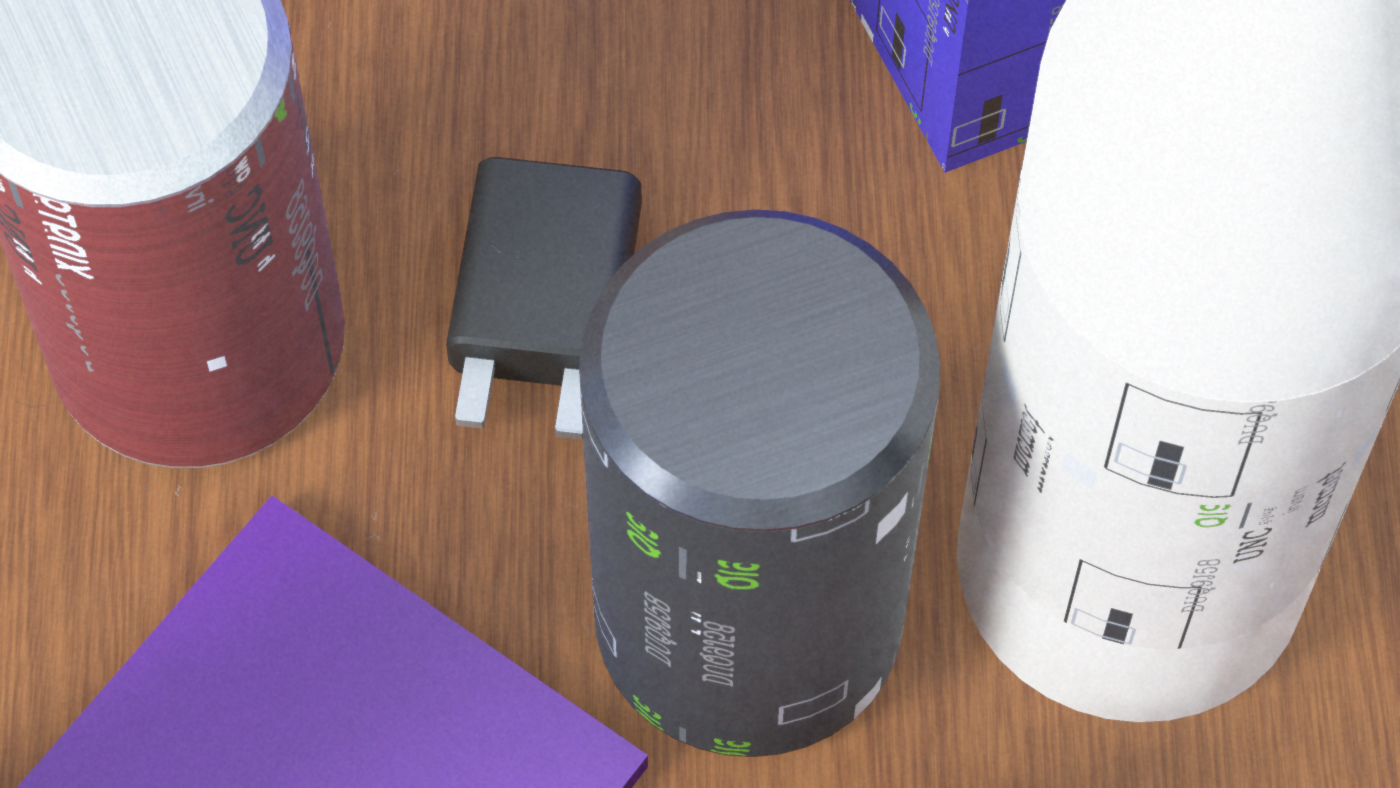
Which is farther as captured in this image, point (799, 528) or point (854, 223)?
point (854, 223)

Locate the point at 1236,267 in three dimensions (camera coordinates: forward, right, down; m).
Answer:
(0.533, 0.086, -0.020)

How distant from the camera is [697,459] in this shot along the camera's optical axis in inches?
23.37

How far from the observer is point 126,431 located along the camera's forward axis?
71.1 centimetres

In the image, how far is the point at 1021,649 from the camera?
2.277 ft

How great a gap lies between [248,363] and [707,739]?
0.123 meters

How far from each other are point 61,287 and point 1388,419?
0.291 m

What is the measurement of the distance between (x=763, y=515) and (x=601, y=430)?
0.034 meters

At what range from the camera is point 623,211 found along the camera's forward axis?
2.421 ft

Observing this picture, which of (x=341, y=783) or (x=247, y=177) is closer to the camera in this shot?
(x=247, y=177)

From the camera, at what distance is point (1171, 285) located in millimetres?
541

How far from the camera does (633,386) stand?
0.600m

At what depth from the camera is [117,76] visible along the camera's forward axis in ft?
2.066

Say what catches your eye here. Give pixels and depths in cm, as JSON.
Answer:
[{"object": "plug", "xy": [536, 277], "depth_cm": 73.0}]

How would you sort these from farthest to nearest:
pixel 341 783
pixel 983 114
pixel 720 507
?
pixel 983 114 → pixel 341 783 → pixel 720 507

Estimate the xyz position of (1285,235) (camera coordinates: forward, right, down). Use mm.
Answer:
(527, 93, -25)

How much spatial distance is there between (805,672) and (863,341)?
0.083 metres

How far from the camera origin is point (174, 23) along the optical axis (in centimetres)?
63.5
